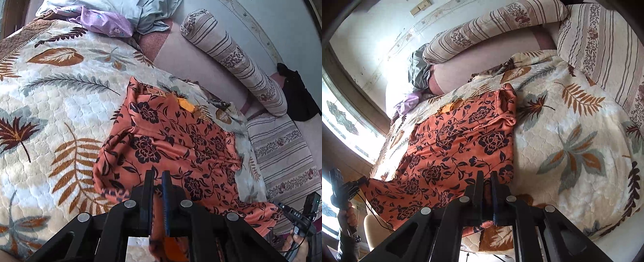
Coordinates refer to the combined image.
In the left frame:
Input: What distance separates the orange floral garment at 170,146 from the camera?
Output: 35.9 cm
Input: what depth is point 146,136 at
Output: 33.3 cm
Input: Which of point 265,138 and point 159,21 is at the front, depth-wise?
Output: point 159,21
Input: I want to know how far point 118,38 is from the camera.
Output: 51.6 cm
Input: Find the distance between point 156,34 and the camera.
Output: 57.2 cm
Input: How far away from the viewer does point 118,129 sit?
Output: 29.1 cm
